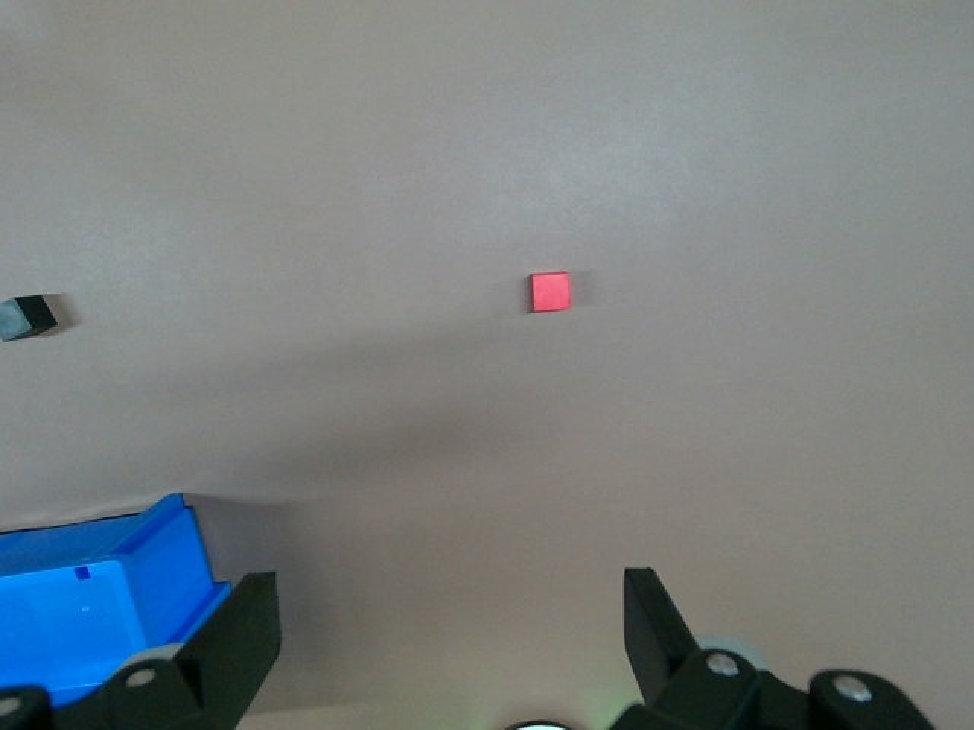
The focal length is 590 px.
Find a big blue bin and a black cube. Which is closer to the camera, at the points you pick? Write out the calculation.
Big blue bin: at (66, 607), depth ≈ 68.5 cm
Black cube: at (25, 315), depth ≈ 58.4 cm
Compare the depths: 58.4 < 68.5
Closer: black cube
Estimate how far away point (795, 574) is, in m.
0.652
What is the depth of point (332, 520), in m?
0.658
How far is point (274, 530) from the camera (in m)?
0.662
